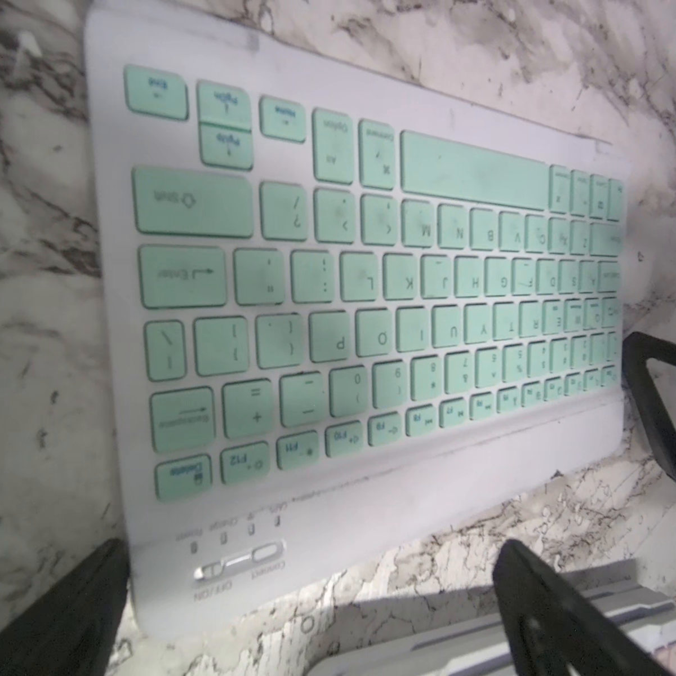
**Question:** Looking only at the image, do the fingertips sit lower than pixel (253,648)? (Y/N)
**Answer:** N

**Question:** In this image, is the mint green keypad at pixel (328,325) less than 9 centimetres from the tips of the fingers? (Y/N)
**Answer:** Y

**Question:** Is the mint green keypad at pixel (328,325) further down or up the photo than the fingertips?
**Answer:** up

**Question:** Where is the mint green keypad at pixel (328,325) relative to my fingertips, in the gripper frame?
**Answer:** 0.7 centimetres to the right, then 4.1 centimetres up, then 4.4 centimetres forward

